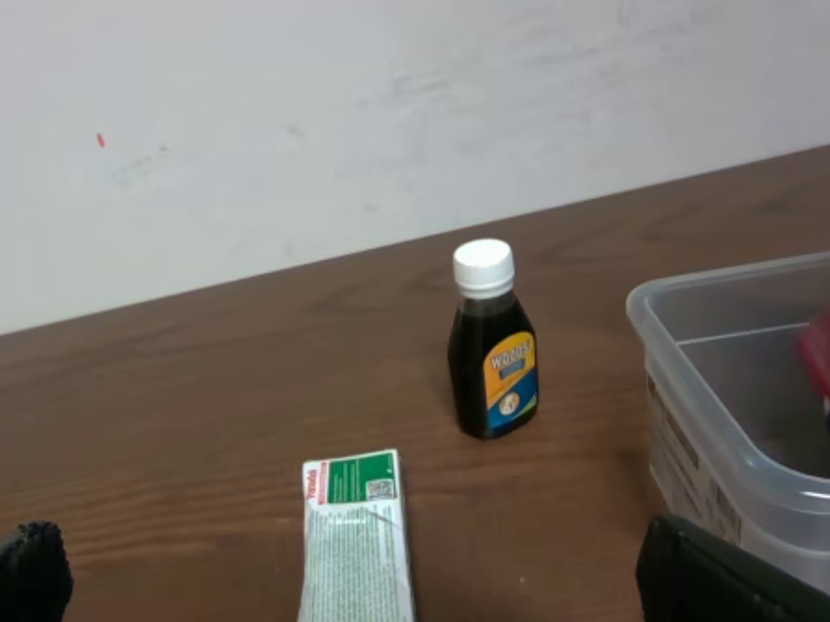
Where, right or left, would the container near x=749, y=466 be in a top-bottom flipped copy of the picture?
right
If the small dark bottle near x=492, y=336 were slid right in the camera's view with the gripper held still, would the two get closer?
no
